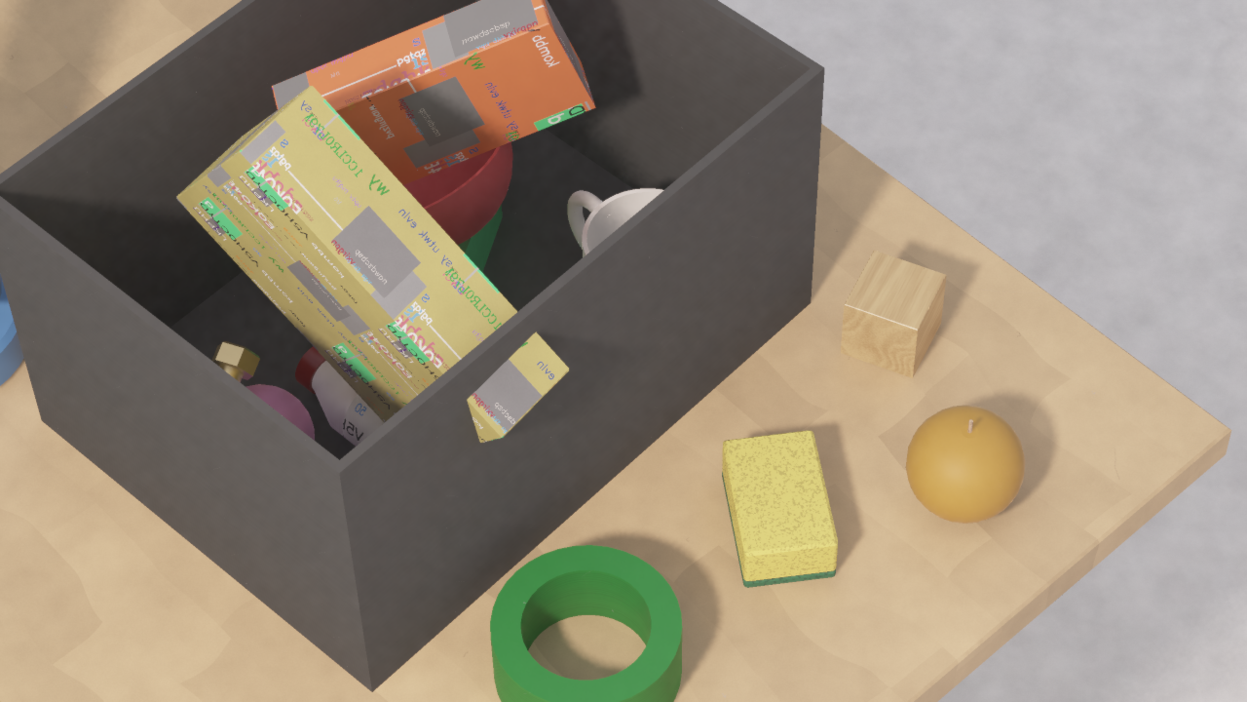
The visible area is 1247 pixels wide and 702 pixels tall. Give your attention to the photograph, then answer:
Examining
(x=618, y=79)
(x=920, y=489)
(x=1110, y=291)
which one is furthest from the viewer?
(x=1110, y=291)

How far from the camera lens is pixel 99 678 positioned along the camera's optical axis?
1.739 meters

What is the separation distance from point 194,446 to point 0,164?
1.304ft

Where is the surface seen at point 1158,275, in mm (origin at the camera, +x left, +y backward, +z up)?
(-550, -3009, 78)

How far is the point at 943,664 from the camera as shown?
1738mm

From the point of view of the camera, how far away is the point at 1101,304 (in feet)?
9.797

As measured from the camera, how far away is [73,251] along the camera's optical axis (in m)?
1.778

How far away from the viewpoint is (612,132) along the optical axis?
76.58 inches

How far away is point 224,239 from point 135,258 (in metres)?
0.120

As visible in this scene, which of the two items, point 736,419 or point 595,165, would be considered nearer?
point 736,419

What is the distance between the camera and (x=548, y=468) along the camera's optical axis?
1748 mm

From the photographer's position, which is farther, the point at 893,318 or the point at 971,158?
the point at 971,158

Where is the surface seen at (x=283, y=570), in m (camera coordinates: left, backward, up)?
(0.198, -1.711, -0.128)

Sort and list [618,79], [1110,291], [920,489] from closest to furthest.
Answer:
[920,489], [618,79], [1110,291]

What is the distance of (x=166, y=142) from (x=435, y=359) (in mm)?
278

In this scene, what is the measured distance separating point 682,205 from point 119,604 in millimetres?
421

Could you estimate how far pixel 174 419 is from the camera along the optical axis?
1.686 m

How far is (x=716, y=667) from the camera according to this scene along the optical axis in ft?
5.704

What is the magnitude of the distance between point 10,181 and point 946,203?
60.80 inches

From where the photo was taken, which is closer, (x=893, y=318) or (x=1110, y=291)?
(x=893, y=318)

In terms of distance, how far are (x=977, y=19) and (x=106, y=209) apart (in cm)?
164.7

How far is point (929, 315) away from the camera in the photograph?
185.4 centimetres

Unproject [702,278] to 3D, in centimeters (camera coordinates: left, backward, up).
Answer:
(-4.8, -176.8, 4.4)
